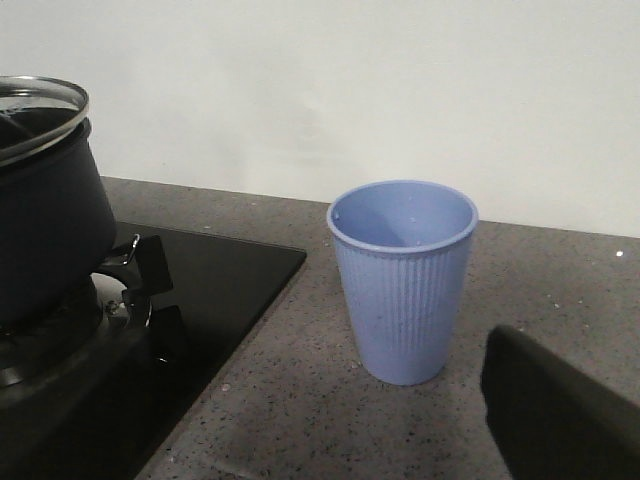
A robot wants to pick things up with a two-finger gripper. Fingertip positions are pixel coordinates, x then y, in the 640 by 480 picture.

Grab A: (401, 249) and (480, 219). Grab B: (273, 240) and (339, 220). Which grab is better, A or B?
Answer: A

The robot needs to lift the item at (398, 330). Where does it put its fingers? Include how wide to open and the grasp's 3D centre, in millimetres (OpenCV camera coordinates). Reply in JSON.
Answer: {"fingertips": [[323, 254], [481, 255]], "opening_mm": 90, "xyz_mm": [44, 15, 284]}

